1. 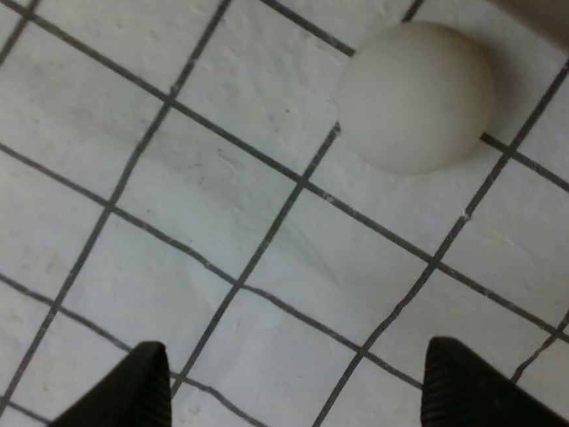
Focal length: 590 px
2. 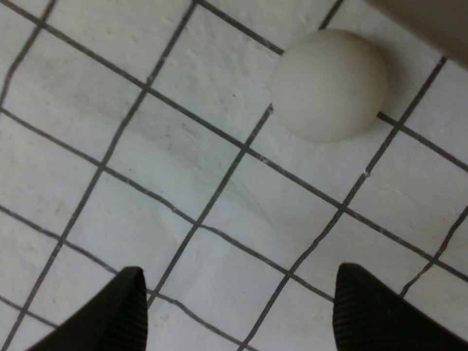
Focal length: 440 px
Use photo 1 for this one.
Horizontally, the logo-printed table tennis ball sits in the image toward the right.
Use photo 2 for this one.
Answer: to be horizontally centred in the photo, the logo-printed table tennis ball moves left.
